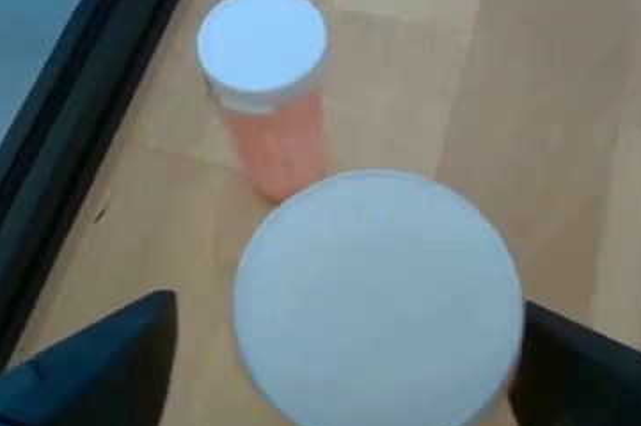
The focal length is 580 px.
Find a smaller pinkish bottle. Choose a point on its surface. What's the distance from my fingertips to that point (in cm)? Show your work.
Where the fingertips would meet: at (338, 322), depth ≈ 11.0 cm
Smaller pinkish bottle: at (263, 36), depth ≈ 11.5 cm
Forward = object depth - fingertip depth = 11.5 - 11.0 = 0.5 cm
Right of the fingertips ≈ -1.4 cm
Down from the fingertips ≈ -5.6 cm
Total distance = sqrt(forward^2 + right^2 + down^2) = sqrt(0.5^2 + (-1.4)^2 + (-5.6)^2) = 5.8 cm
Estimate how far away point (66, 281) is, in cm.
16.5
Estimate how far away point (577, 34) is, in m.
0.18
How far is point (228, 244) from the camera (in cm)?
16.5
